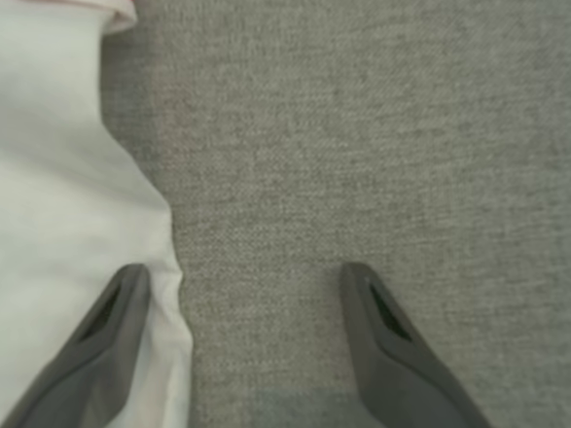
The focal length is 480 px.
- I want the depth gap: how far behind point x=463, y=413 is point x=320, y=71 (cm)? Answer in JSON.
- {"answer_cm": 3.4}
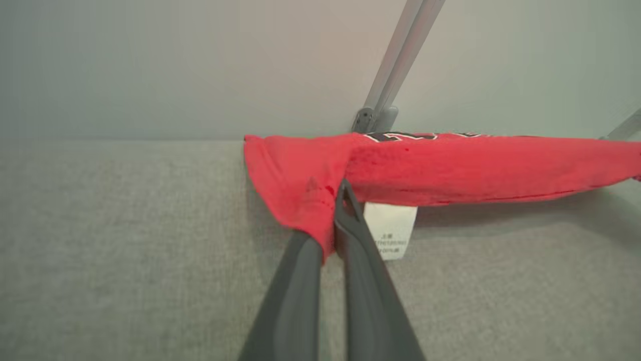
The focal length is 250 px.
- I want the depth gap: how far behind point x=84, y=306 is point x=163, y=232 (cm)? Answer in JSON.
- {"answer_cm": 2.9}
